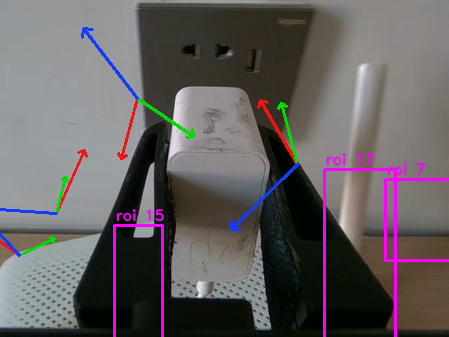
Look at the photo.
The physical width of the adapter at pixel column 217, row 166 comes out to 1 inch.
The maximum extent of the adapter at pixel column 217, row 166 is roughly 3 inches.
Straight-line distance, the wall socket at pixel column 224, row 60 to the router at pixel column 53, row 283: 8 inches.
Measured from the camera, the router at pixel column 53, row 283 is 10 inches away.
